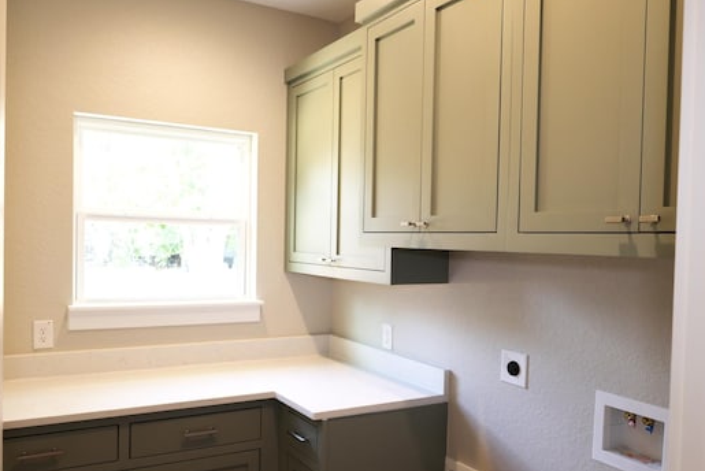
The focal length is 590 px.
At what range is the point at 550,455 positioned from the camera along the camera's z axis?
1872mm

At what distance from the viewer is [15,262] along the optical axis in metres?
2.38

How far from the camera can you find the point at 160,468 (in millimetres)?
2131

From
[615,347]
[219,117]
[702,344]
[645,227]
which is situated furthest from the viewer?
[219,117]

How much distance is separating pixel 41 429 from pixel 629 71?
80.1 inches

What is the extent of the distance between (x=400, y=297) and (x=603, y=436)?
3.58 feet

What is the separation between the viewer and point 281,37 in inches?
117

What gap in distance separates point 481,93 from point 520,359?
2.89 ft

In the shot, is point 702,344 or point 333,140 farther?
point 333,140

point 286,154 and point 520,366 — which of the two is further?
point 286,154

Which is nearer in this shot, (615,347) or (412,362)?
(615,347)

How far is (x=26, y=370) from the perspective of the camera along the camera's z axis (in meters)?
2.38

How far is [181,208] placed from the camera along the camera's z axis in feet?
9.16

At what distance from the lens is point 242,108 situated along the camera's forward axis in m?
2.87

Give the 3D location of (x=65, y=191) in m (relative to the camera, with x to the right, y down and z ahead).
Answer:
(-1.22, -0.19, 2.47)

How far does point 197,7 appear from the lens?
9.04 ft

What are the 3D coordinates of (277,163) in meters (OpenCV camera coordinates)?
(-0.38, -0.36, 2.98)

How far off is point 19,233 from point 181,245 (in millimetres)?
692

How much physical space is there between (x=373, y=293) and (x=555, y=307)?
1082mm

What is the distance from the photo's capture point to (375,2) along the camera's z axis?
2.22 metres

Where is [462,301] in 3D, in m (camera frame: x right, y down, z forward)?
(0.42, 0.25, 2.26)

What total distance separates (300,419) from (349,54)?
1462 millimetres

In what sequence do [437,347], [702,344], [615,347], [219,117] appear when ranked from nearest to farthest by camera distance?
[702,344]
[615,347]
[437,347]
[219,117]
